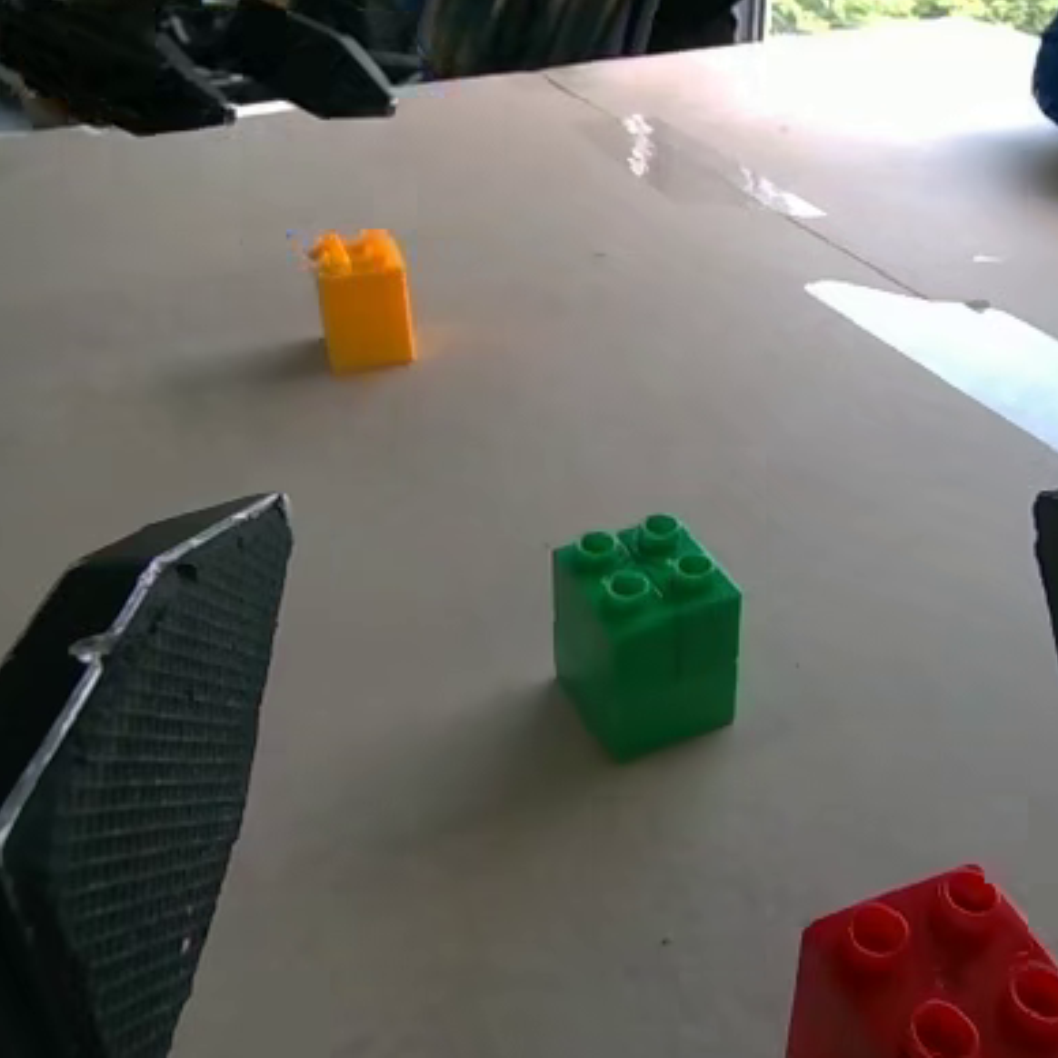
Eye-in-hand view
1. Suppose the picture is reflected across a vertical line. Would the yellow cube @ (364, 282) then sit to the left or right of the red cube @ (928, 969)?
Right
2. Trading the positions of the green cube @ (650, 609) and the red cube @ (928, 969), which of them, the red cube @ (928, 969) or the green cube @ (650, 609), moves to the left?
The red cube
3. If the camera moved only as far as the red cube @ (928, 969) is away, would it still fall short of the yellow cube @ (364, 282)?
Yes
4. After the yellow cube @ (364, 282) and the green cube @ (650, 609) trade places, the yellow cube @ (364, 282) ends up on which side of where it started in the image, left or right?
Right
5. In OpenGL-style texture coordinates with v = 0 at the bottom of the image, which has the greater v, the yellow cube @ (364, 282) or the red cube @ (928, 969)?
The yellow cube
